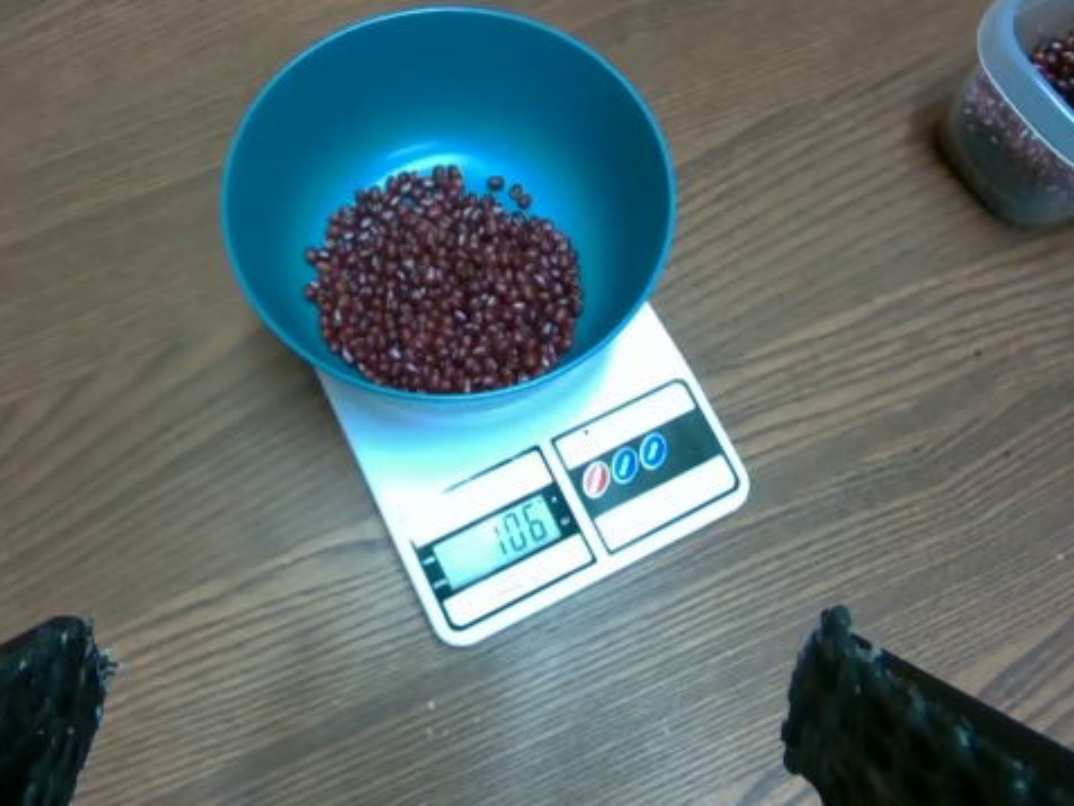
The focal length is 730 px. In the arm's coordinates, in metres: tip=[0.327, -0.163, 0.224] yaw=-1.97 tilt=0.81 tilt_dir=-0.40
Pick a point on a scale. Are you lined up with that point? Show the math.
Scale: pixel (541, 487)
Spot straight below the gripper: (452, 670)
Error right in the picture ≈ 0.038 m
Error up in the picture ≈ 0.075 m
Picture right, in the arm's axes = (cos(yaw), sin(yaw)) = (cos(-1.97), sin(-1.97)) = (-0.389, -0.921)
Picture up, in the arm's axes = (-sin(yaw), cos(yaw)) = (0.921, -0.389)
Move = error right × picture right + error up × picture up = 0.038 × (-0.389, -0.921) + 0.075 × (0.921, -0.389) = (0.054, -0.064) m
Target = tip + move = (0.327, -0.163) + (0.054, -0.064) = (0.381, -0.227) m
Length of the move = √(0.054² + (-0.064)²) = 0.084 m
Lined up (within 0.02 m)? 0.084 ≥ 0.02, so no
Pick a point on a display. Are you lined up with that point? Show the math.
Display: pixel (516, 532)
Spot straight below the gripper: (452, 670)
Error right in the picture ≈ 0.027 m
Error up in the picture ≈ 0.056 m
Picture right, in the arm's axes = (cos(yaw), sin(yaw)) = (cos(-1.97), sin(-1.97)) = (-0.389, -0.921)
Picture up, in the arm's axes = (-sin(yaw), cos(yaw)) = (0.921, -0.389)
Move = error right × picture right + error up × picture up = 0.027 × (-0.389, -0.921) + 0.056 × (0.921, -0.389) = (0.041, -0.047) m
Target = tip + move = (0.327, -0.163) + (0.041, -0.047) = (0.368, -0.210) m
Length of the move = √(0.041² + (-0.047)²) = 0.062 m
Lined up (within 0.02 m)? 0.062 ≥ 0.02, so no
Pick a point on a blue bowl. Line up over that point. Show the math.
Blue bowl: pixel (462, 86)
Spot straight below the gripper: (452, 670)
Error right in the picture ≈ 0.002 m
Error up in the picture ≈ 0.242 m
Picture right, in the arm's axes = (cos(yaw), sin(yaw)) = (cos(-1.97), sin(-1.97)) = (-0.389, -0.921)
Picture up, in the arm's axes = (-sin(yaw), cos(yaw)) = (0.921, -0.389)
Move = error right × picture right + error up × picture up = 0.002 × (-0.389, -0.921) + 0.242 × (0.921, -0.389) = (0.222, -0.096) m
Target = tip + move = (0.327, -0.163) + (0.222, -0.096) = (0.549, -0.259) m
Length of the move = √(0.222² + (-0.096)²) = 0.242 m
Lined up before the move (within 0.02 m)? 0.242 ≥ 0.02, so no
